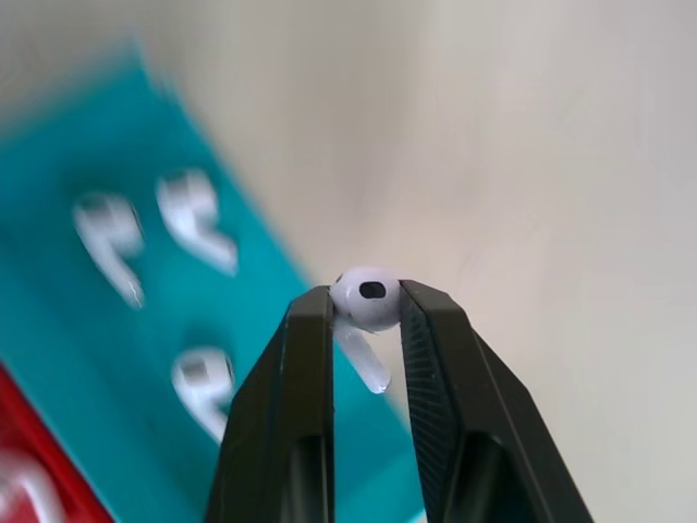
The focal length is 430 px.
- Of the spot at pixel column 197, row 228 and the single white earbud @ column 368, row 305, which is a longer way from the camera?
- The spot at pixel column 197, row 228
- Of the spot at pixel column 96, row 252 and the spot at pixel column 352, row 292, which is a longer way from the camera?
- The spot at pixel column 96, row 252
- Of the spot at pixel column 96, row 232 and the spot at pixel column 297, row 359, which is a longer way from the camera?
- The spot at pixel column 96, row 232
